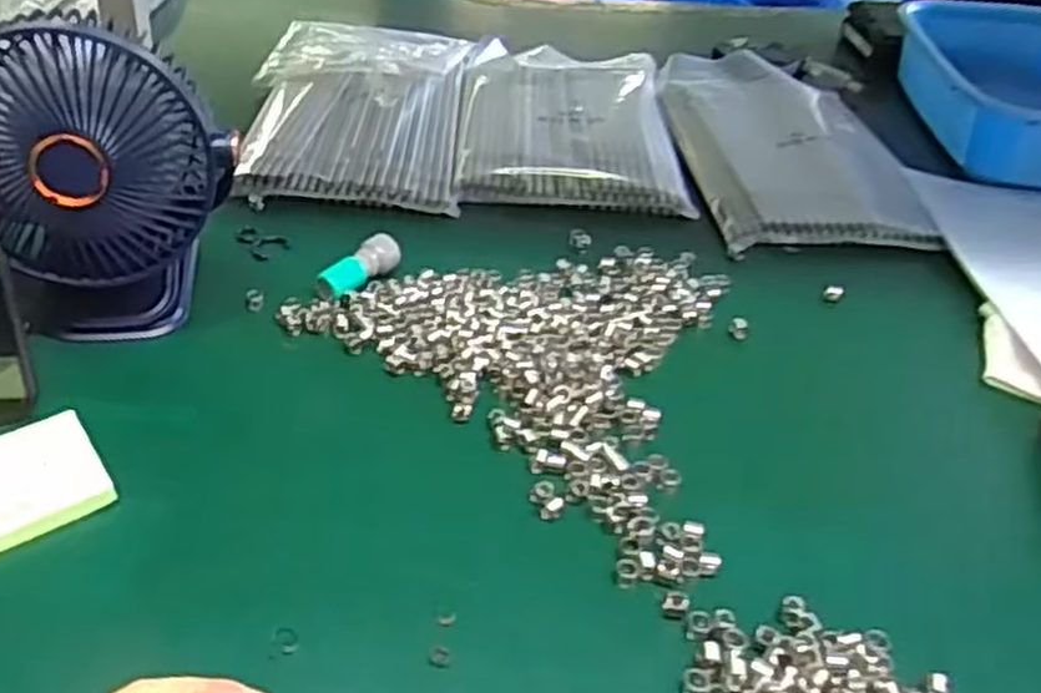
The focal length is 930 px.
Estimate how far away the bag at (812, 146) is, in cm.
79.5
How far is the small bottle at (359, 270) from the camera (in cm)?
60.6
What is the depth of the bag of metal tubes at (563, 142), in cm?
82.9
